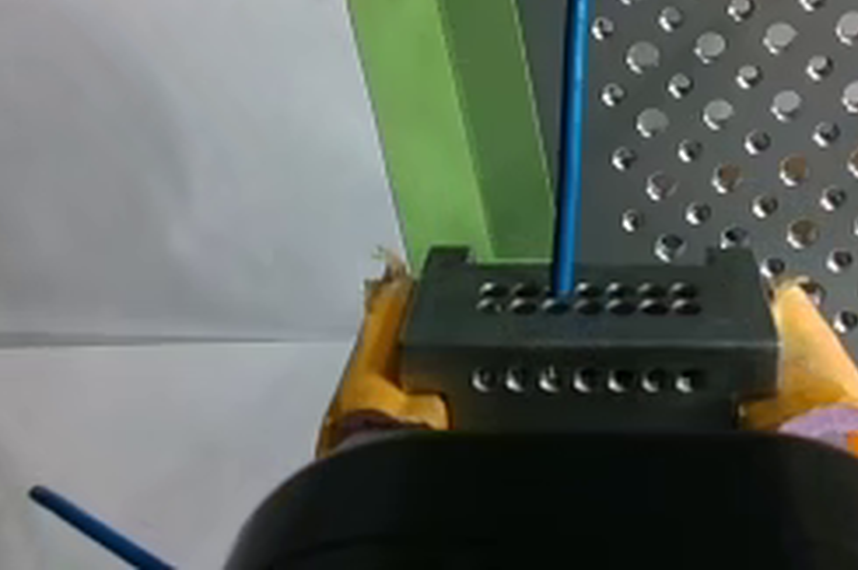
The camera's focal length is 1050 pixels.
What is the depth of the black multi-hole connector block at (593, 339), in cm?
11.2
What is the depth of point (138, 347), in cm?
36.7
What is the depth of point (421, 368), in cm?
11.4
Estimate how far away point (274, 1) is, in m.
0.319
